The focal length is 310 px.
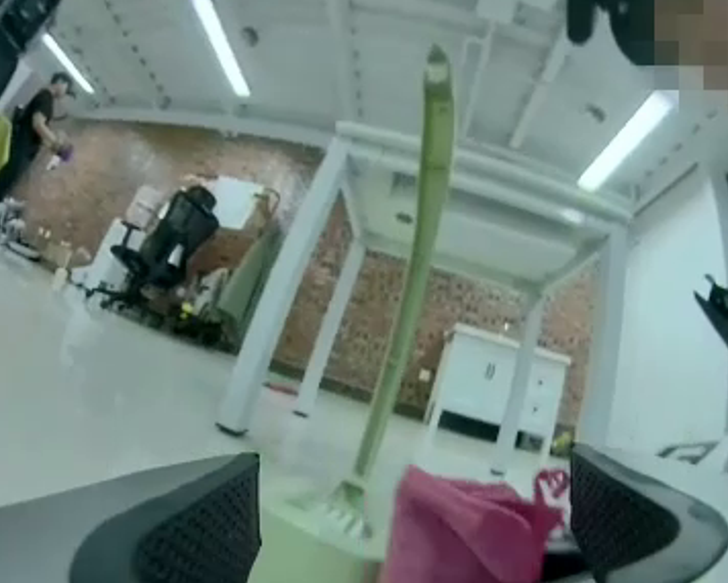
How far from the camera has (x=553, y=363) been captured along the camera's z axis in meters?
2.217

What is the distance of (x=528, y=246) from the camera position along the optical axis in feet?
2.505

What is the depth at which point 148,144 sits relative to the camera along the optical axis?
3855 millimetres

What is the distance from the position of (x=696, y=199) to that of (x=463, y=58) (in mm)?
2443

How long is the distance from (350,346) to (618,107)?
3328 mm

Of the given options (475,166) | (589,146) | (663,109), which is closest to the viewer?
(475,166)

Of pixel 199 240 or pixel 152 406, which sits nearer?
pixel 152 406

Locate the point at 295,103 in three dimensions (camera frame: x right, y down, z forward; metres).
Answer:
(-0.896, -2.311, 3.533)

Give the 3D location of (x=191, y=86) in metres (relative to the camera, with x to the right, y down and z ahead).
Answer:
(-2.502, -2.845, 3.753)

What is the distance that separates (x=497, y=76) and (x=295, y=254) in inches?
111.38

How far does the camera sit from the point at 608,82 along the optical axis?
6.063 feet

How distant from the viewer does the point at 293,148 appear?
11.783ft

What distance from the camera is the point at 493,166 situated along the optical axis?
0.679m

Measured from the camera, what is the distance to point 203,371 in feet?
4.079

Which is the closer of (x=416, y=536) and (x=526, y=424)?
(x=416, y=536)

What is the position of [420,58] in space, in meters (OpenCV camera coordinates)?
(0.453, -2.180, 2.473)

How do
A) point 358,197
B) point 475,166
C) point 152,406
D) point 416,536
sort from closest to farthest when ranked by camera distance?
1. point 416,536
2. point 152,406
3. point 475,166
4. point 358,197

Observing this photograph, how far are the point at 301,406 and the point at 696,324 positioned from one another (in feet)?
9.417

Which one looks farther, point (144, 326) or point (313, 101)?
point (313, 101)

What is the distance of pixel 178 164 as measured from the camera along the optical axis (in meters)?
3.653

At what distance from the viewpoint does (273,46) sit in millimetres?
2812

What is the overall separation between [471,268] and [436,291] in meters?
1.802

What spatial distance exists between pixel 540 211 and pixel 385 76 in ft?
9.608
